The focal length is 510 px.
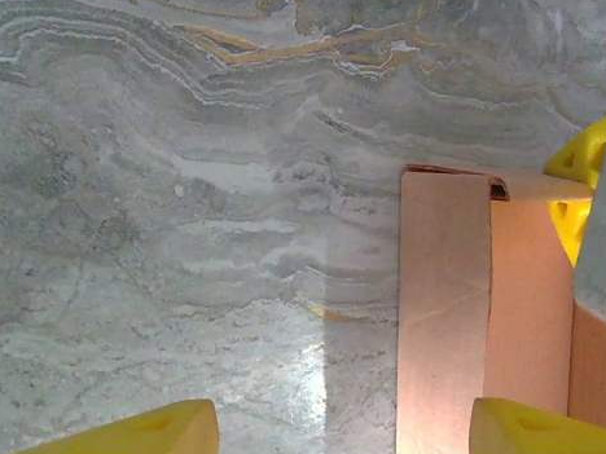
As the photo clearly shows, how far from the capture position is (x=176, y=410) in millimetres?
84

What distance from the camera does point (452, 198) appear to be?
0.141m

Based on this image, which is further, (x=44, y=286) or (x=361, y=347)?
(x=361, y=347)

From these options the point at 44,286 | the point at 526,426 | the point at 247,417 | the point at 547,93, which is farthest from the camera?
the point at 547,93

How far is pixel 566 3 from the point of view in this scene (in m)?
0.201

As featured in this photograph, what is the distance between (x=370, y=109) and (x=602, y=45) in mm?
133

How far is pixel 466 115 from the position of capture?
0.580 feet

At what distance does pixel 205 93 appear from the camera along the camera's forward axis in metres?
0.131

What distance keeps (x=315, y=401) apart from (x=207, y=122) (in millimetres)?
87

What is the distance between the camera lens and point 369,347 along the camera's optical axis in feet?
0.533

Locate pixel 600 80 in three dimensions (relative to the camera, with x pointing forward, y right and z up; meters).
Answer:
(0.216, 0.131, 0.065)

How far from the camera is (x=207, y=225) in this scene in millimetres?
133

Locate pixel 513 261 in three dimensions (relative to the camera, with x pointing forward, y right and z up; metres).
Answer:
(0.190, 0.081, -0.013)

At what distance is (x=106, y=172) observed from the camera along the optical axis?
12.0 cm

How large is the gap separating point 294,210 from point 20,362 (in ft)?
0.249

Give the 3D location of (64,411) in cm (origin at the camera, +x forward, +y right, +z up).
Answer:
(11.9, -5.5, -4.3)

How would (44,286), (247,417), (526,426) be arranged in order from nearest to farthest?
(526,426) → (44,286) → (247,417)

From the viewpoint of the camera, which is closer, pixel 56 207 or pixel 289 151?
pixel 56 207

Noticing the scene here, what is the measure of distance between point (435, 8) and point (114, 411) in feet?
0.503

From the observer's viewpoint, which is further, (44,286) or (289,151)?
(289,151)

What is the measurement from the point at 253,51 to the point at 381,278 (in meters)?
0.079

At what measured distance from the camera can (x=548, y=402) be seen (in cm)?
20.9
